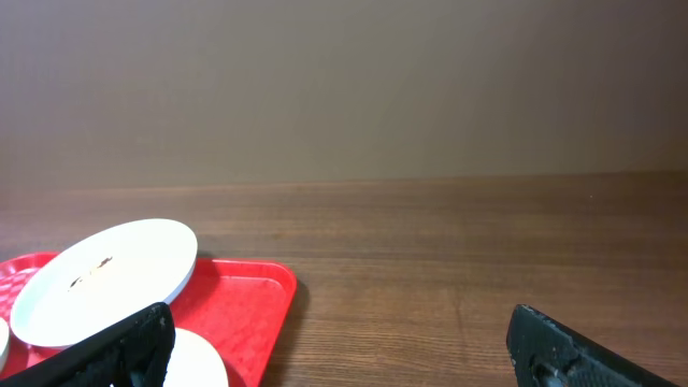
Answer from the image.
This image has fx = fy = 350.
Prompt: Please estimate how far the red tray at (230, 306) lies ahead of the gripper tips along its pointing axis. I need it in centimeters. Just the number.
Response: 20.2

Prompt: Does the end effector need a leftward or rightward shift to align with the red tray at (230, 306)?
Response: left

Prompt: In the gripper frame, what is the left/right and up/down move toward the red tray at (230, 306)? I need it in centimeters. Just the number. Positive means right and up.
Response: -11.4, -18.3

